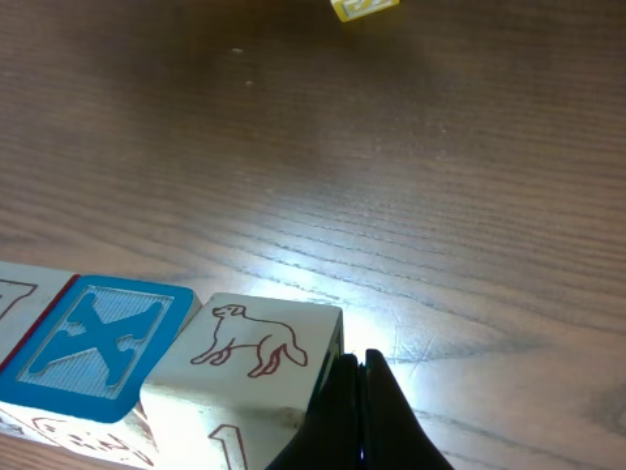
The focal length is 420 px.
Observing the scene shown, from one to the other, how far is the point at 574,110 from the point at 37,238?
0.320 metres

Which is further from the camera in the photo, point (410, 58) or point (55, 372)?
point (410, 58)

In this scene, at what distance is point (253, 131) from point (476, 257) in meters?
0.138

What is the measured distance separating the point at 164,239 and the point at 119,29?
0.394 feet

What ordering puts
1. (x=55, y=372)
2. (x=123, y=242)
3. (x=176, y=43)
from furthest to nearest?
(x=123, y=242)
(x=176, y=43)
(x=55, y=372)

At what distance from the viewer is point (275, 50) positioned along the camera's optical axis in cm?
22.4

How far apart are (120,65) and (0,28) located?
79 mm

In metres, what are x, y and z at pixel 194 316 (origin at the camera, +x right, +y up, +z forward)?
(-0.026, -0.018, 0.098)

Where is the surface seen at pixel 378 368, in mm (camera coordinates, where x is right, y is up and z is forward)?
(13, -27, 85)

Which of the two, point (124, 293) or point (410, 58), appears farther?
point (410, 58)

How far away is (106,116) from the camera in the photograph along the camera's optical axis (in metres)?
0.255

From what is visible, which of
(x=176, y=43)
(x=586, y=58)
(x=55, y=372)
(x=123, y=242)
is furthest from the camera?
(x=123, y=242)

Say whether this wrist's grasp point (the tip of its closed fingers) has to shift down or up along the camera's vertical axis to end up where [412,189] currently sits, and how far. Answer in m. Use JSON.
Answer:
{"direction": "up", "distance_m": 0.058}

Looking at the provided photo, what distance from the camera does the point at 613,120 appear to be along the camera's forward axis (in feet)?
0.623

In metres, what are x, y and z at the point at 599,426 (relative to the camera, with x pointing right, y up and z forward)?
(0.157, -0.105, 0.218)

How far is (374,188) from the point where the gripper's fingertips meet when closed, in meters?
0.145

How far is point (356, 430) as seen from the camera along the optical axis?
0.067m

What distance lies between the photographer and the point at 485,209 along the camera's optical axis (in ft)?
0.696

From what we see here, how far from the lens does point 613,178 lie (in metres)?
0.194

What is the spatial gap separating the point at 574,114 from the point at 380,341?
15.5 cm

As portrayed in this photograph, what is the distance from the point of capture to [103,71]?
250 millimetres

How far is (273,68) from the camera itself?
22.6cm

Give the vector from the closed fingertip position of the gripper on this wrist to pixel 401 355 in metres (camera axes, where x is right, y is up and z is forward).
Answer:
(0.042, -0.035, 0.144)

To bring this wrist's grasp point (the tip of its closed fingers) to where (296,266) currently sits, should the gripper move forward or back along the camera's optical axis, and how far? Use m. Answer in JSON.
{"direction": "forward", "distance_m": 0.149}

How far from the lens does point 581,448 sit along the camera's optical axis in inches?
8.79

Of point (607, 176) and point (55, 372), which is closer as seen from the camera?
point (55, 372)

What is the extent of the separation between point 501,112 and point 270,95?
120mm
